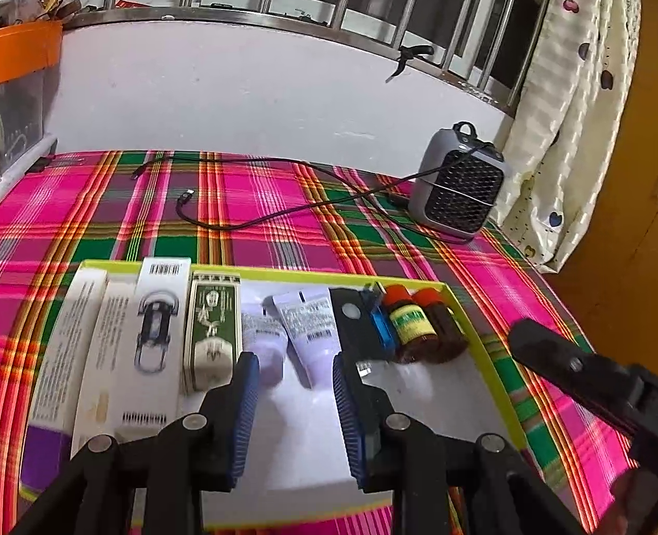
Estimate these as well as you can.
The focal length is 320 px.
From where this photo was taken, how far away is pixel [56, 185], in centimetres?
Estimated at 26.5 centimetres.

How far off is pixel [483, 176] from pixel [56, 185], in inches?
Somewhere around 20.5 inches.

